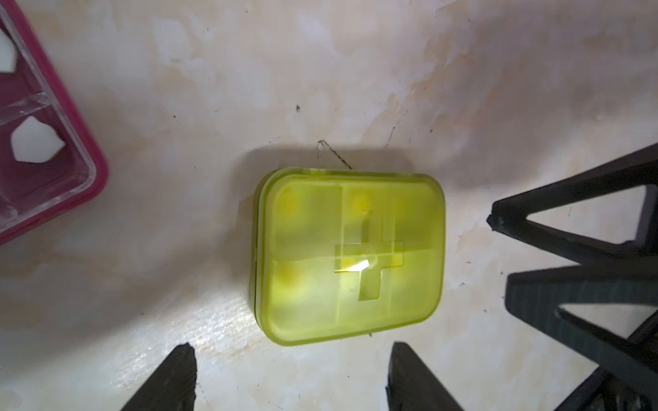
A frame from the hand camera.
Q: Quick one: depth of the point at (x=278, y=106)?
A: I'd estimate 14.1 cm.
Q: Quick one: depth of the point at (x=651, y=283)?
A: I'd estimate 11.0 cm.
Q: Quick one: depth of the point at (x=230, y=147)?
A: I'd estimate 13.2 cm.
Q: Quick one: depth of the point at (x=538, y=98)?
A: I'd estimate 23.4 cm.
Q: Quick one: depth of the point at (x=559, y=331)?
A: I'd estimate 12.9 cm.
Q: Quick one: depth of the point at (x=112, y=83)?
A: I'd estimate 10.8 cm.
